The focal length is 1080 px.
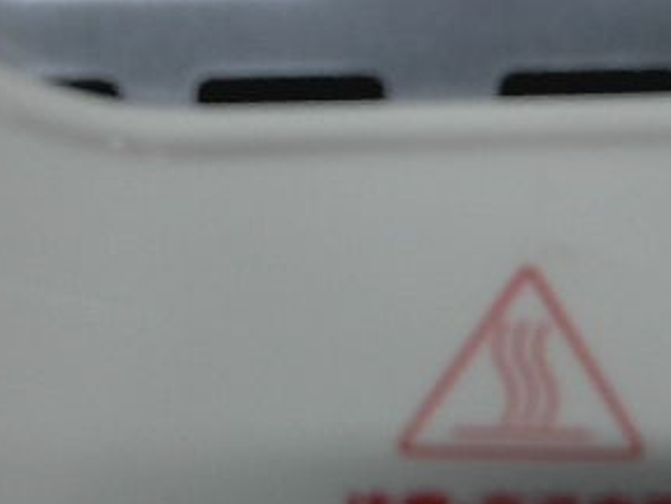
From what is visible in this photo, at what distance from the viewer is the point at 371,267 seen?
0.078 metres

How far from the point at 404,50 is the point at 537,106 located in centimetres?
1.1

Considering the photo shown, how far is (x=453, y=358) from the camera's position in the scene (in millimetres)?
79

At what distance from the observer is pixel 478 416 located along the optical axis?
0.079 meters

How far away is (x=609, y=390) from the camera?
7.9 cm

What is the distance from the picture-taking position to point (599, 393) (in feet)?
0.258

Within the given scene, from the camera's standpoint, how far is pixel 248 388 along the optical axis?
8.0cm

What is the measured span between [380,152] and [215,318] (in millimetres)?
17

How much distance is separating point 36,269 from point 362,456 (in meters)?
0.027

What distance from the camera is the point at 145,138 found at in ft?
0.253

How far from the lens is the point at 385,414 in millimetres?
79

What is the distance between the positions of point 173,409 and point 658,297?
0.036 m

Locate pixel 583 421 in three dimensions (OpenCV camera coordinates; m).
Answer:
(0.018, 0.012, 0.079)

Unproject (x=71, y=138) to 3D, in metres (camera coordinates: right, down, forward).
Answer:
(-0.018, -0.008, 0.077)

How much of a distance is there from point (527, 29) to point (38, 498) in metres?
0.050

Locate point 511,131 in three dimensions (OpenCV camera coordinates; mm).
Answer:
(13, -9, 77)

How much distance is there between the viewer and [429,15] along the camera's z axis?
0.078 metres
